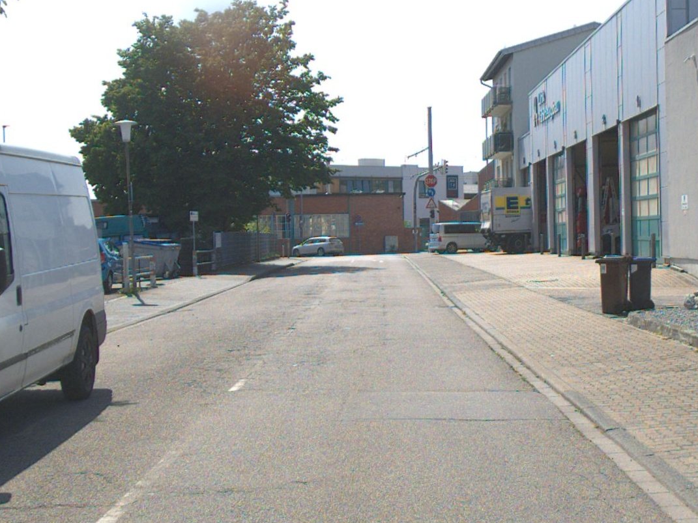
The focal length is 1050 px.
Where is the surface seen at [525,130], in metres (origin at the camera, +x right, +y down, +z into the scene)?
(10.40, -7.36, 61.48)

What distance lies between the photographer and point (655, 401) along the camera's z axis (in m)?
9.15

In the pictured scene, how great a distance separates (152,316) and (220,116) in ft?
97.3

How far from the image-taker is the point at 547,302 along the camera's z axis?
65.8ft

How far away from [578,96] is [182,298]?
2352 centimetres

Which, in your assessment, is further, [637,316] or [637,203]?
[637,203]

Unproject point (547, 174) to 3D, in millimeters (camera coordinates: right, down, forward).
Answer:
(10186, -4252, 53365)

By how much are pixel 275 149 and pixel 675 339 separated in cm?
3794

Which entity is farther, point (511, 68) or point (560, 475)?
point (511, 68)

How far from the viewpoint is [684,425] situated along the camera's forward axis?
8020 mm

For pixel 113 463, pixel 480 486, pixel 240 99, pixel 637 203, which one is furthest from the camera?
pixel 240 99

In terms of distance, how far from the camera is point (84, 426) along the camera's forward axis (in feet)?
29.5

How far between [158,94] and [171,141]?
7.61 feet

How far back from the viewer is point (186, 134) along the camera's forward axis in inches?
1912

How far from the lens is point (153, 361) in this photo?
1352cm

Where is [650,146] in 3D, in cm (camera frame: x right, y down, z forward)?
(983, -359, 3376)

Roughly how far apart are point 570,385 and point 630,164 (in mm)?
27697

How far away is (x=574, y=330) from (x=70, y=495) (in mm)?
9854

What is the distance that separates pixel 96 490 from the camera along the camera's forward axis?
667 centimetres

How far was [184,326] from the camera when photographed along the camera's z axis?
1851 cm

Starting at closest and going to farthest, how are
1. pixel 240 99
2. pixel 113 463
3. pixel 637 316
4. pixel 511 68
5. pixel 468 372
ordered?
pixel 113 463, pixel 468 372, pixel 637 316, pixel 240 99, pixel 511 68

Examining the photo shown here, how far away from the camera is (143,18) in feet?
166

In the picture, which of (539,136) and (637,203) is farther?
(539,136)
